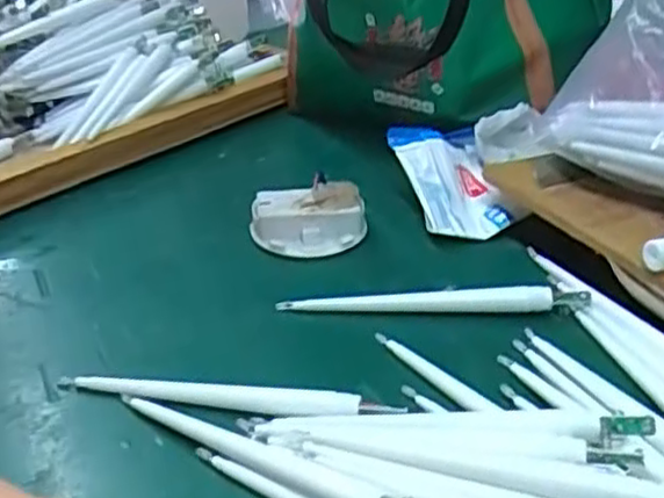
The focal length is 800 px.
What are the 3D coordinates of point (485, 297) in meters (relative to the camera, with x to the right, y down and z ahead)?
(0.071, 0.023, 0.376)

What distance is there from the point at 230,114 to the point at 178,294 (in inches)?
8.81

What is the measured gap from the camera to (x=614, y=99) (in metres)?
0.39

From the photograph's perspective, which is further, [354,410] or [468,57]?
[468,57]

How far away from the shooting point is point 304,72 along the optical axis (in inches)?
22.31

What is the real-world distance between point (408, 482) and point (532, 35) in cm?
35.2

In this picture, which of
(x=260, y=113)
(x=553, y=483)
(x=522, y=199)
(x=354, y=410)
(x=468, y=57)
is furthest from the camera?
(x=260, y=113)

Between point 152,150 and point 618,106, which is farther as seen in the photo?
point 152,150

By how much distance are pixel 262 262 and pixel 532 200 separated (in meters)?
0.14

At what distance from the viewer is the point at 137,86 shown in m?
0.56

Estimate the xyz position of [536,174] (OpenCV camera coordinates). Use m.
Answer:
(0.109, -0.039, 0.428)

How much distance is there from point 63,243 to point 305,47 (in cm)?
21.4

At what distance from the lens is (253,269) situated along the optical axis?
418 mm

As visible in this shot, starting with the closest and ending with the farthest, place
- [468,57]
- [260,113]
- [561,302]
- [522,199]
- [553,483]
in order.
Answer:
[553,483] → [561,302] → [522,199] → [468,57] → [260,113]

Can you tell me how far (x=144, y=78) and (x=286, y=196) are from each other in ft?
0.62

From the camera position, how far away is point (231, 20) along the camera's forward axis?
0.85 metres

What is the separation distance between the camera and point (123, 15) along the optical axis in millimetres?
606

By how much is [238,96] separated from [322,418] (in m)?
0.34

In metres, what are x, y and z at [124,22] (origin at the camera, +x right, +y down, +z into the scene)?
(-0.158, -0.173, 0.604)

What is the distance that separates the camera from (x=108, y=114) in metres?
0.56

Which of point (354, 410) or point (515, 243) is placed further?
point (515, 243)

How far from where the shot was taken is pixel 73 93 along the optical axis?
57.3cm

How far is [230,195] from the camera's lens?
49.6cm
